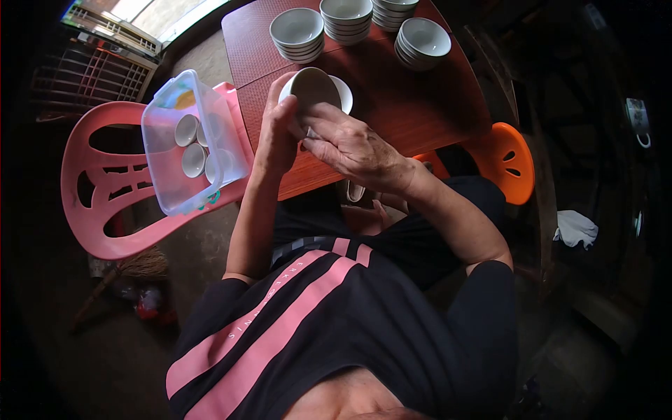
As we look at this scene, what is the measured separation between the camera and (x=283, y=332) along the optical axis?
0.19 meters

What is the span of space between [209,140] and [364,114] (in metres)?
0.33

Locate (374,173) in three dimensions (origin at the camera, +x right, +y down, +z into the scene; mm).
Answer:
(44, -34, 216)

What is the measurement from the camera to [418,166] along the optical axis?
0.787ft

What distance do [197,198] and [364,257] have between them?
37.4 cm

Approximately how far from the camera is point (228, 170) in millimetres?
503

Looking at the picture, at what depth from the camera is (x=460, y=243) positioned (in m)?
0.26

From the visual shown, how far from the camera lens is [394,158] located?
22.5 cm

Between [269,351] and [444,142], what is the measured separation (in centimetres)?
50.9

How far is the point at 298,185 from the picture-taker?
460mm

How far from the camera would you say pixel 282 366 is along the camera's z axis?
0.15 meters

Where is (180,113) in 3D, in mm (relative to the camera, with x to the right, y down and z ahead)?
(-476, -291, 506)

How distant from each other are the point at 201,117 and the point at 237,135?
0.542 ft

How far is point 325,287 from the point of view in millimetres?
262

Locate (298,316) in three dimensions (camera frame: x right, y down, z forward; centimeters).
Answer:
(-3.8, 12.2, 21.5)

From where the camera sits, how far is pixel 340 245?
41.9 cm

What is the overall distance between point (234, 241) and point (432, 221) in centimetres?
29.8
